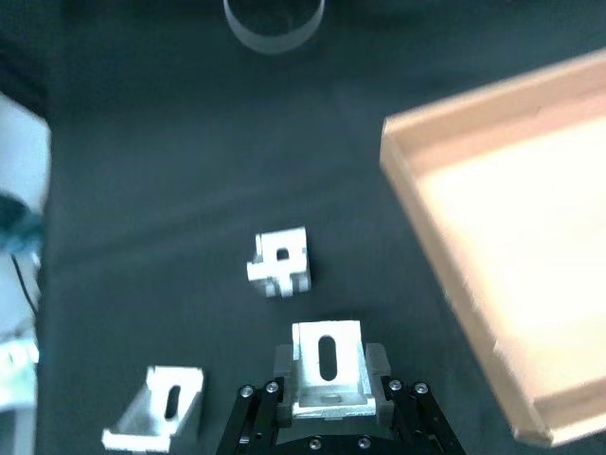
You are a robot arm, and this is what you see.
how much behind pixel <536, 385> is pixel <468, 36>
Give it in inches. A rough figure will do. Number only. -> 5
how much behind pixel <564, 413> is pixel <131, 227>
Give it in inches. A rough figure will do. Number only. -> 4
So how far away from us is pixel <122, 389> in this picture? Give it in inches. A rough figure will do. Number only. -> 9
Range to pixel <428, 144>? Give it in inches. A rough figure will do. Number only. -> 11
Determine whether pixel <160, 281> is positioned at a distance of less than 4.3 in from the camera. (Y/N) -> N
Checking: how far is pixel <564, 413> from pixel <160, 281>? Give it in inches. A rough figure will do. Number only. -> 10
